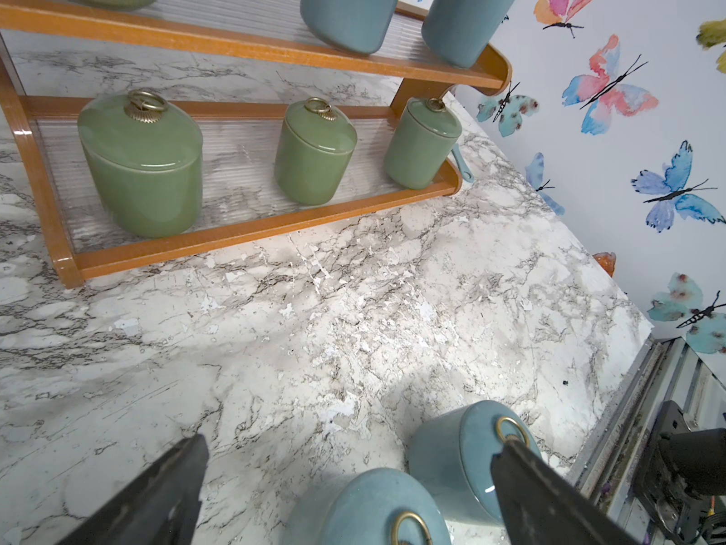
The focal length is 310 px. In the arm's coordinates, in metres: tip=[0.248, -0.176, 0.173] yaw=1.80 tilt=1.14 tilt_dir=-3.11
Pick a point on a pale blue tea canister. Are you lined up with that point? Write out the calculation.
Pale blue tea canister: pixel (375, 507)
Where the gripper would land if lowered straight down: (262, 487)
Gap right in the picture ≈ 0.044 m
Gap up in the picture ≈ -0.013 m
Picture right, in the arm's axes = (cos(yaw), sin(yaw)) = (cos(1.80), sin(1.80)) = (-0.227, 0.974)
Picture up, in the arm's axes = (-sin(yaw), cos(yaw)) = (-0.974, -0.227)
Move = gap right · picture right + gap up · picture up = 0.044 · (-0.227, 0.974) + (-0.013) · (-0.974, -0.227) = (0.003, 0.046) m
Target = tip + move = (0.248, -0.176) + (0.003, 0.046) = (0.251, -0.130) m
Distance to move = √(0.003² + 0.046²) = 0.046 m
Lined up (within 0.02 m)? 0.046 ≥ 0.02, so no
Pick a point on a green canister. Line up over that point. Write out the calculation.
Green canister: pixel (141, 139)
Where the gripper would land if lowered straight down: (262, 487)
Gap right in the picture ≈ -0.121 m
Gap up in the picture ≈ 0.171 m
Picture right, in the arm's axes = (cos(yaw), sin(yaw)) = (cos(1.80), sin(1.80)) = (-0.227, 0.974)
Picture up, in the arm's axes = (-sin(yaw), cos(yaw)) = (-0.974, -0.227)
Move = gap right · picture right + gap up · picture up = -0.121 · (-0.227, 0.974) + 0.171 · (-0.974, -0.227) = (-0.139, -0.157) m
Target = tip + move = (0.248, -0.176) + (-0.139, -0.157) = (0.109, -0.333) m
Distance to move = √((-0.139)² + (-0.157)²) = 0.210 m
Lined up before moving (within 0.02 m)? 0.210 ≥ 0.02, so no
